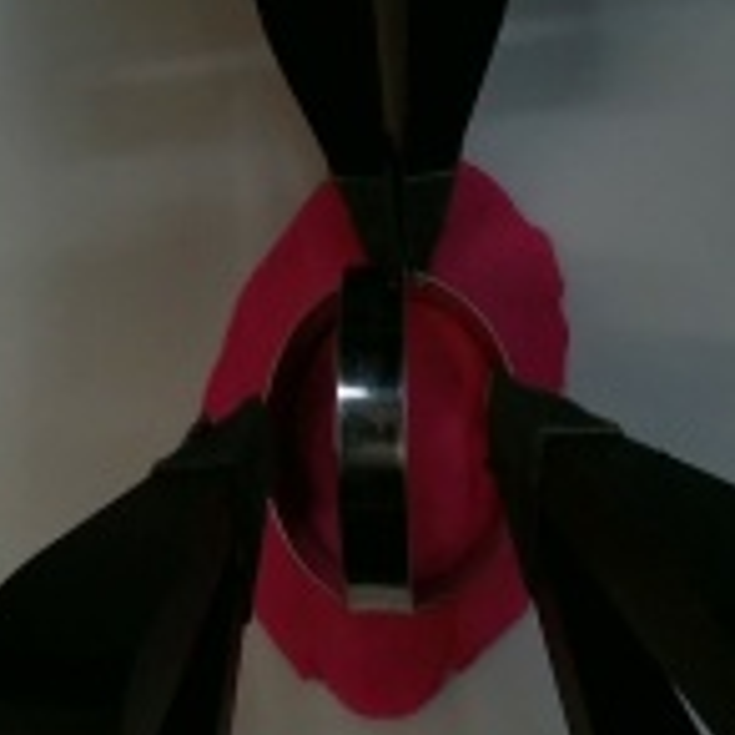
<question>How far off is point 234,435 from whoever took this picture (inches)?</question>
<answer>4.9</answer>
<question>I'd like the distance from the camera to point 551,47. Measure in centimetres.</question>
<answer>20.0</answer>
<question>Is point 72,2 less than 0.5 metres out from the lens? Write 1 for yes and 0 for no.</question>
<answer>1</answer>
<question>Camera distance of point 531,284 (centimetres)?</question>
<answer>19.3</answer>
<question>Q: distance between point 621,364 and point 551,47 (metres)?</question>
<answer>0.062</answer>
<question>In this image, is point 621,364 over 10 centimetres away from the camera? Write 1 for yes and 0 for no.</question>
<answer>1</answer>
